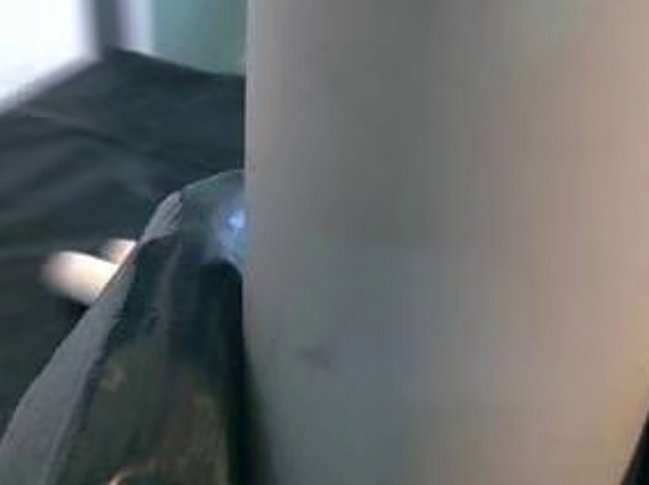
**From this vantage point, how far off is the spot at [417, 173], in millimetres? Answer in JSON.**
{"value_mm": 56}

**From this vantage point, how far off is the spot at [415, 424], in millimetres? Answer in JSON.**
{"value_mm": 61}

**From this vantage point, how far off is the spot at [226, 267], in millimetres? Answer in JSON.**
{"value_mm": 72}

**From this vantage point, how far off is the spot at [560, 288], in millimetres? Answer in JSON.**
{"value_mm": 58}

**From this vantage point, how far off is the spot at [208, 281], in millimetres? Answer in JSON.**
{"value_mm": 70}

